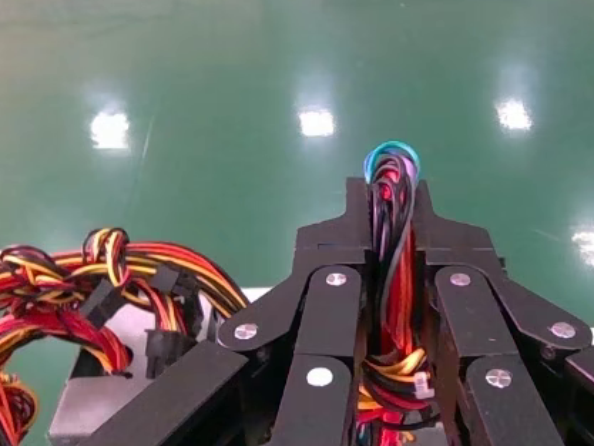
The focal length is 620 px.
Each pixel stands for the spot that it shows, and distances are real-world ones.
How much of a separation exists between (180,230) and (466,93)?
1.11m

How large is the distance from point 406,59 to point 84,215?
129.1cm

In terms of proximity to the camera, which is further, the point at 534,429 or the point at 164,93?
the point at 164,93

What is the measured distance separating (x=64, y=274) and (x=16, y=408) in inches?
4.00

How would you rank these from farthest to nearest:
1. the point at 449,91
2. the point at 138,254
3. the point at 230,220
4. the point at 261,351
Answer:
the point at 449,91
the point at 230,220
the point at 138,254
the point at 261,351

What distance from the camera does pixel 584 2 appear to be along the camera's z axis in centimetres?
259.5

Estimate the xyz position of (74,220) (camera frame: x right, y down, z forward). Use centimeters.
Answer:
(-60.7, -1.0, 175.8)

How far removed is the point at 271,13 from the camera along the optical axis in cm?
261.1

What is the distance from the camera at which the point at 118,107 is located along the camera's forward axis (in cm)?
214.4

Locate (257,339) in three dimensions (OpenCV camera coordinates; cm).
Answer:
(-0.6, 1.9, 10.2)

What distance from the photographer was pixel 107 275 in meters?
0.28

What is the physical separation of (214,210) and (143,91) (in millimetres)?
685

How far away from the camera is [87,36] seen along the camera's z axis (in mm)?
2512

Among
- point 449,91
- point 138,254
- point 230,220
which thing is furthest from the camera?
point 449,91

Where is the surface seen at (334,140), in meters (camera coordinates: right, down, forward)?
(0.120, -0.265, 1.975)

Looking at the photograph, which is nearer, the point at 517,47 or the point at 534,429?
the point at 534,429

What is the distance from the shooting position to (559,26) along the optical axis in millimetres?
2454

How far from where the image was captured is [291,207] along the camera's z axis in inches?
69.29

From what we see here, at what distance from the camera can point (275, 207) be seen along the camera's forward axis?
69.40 inches

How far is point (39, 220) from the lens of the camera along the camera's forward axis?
1764 millimetres

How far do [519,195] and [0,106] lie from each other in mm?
1734

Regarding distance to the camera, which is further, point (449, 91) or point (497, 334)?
point (449, 91)

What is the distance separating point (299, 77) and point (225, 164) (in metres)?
0.53
